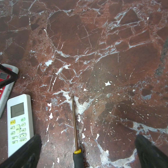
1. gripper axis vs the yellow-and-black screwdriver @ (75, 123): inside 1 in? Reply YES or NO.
NO
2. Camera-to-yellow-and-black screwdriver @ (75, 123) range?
around 7.5 in
